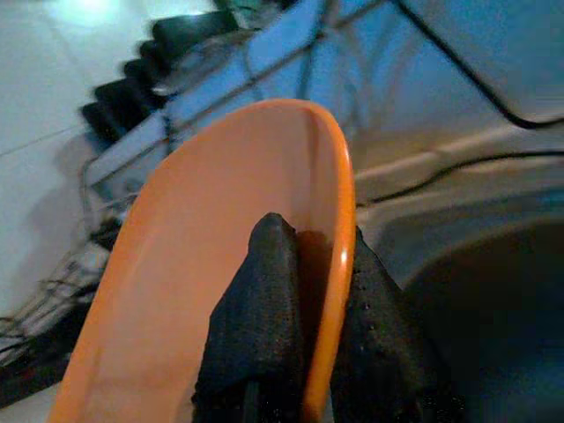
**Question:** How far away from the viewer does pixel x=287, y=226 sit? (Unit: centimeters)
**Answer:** I'd estimate 8.4 cm.

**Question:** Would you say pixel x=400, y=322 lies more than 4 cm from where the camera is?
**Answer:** yes

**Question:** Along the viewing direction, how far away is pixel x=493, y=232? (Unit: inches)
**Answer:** Its depth is about 11.1 in.

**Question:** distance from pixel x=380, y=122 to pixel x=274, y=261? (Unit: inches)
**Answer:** Just about 13.4 in.

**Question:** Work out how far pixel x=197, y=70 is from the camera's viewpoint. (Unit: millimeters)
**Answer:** Pixel x=197, y=70 sits about 413 mm away.

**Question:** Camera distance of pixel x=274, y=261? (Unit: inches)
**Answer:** Maybe 2.8 in.

